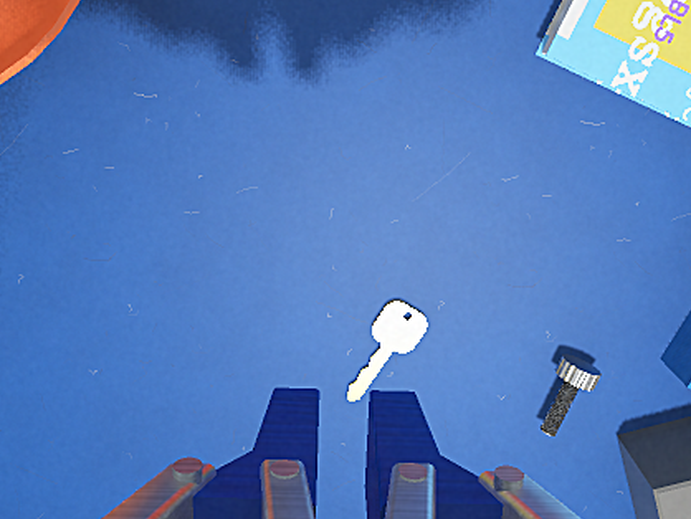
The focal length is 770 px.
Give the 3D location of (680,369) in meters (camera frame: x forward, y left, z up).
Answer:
(0.348, -0.150, -0.049)

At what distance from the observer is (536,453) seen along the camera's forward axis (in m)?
0.382

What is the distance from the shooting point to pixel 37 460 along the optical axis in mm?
386

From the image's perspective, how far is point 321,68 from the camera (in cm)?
33.1

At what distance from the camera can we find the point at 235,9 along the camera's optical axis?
0.325 metres

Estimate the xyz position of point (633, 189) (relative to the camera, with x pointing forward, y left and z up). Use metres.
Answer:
(0.345, -0.129, 0.032)

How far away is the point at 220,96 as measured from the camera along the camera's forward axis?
13.19 inches

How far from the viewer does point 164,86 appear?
334 millimetres

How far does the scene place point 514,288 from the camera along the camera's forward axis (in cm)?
35.8

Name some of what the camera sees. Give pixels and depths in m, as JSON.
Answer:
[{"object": "key", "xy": [390, 339], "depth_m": 0.363}, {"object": "bolt", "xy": [569, 390], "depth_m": 0.359}]

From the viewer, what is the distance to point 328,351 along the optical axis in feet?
1.207
